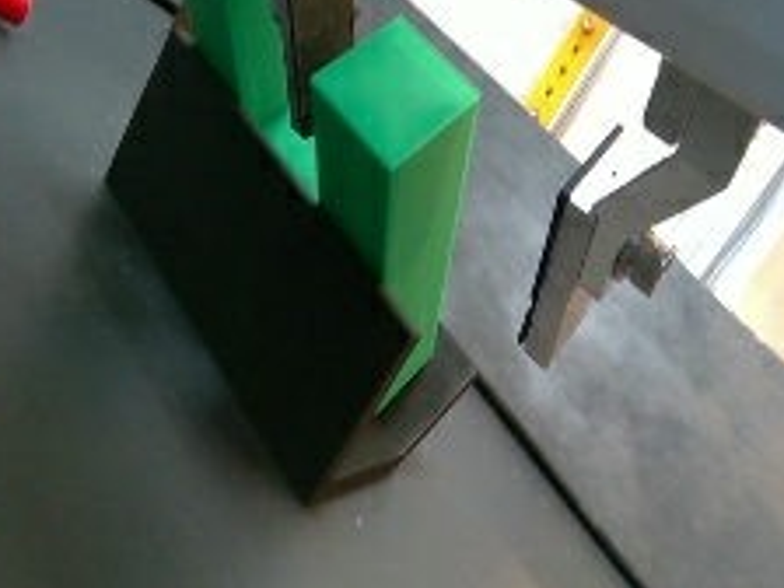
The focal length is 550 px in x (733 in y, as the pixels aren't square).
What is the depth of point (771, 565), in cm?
33.2
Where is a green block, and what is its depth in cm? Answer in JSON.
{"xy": [393, 120], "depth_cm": 12.9}
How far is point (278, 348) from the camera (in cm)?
15.9
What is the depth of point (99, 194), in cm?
18.6
